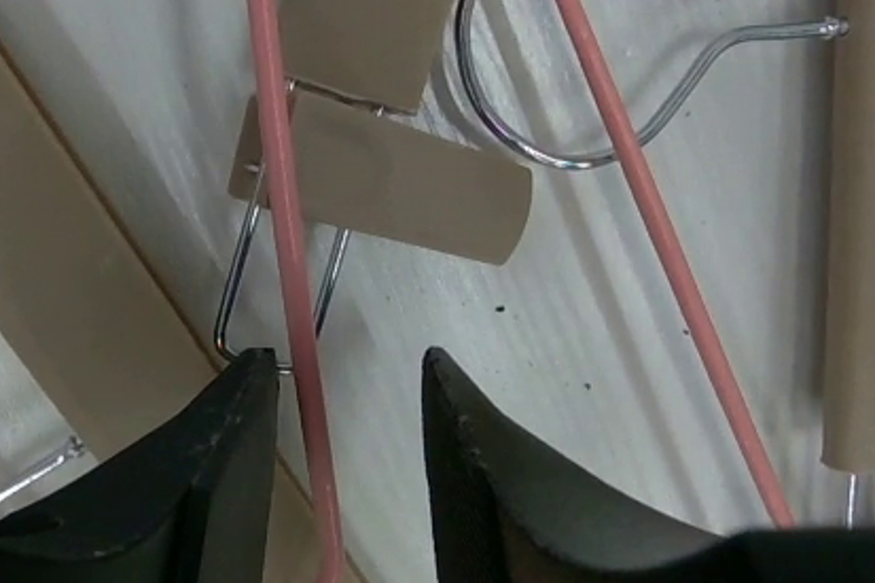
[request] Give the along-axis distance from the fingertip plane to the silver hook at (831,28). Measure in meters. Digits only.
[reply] 0.058
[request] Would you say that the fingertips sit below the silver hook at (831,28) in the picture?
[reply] yes
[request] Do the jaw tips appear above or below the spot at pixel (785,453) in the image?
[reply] above
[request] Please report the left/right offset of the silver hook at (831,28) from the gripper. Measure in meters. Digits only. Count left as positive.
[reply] -0.095
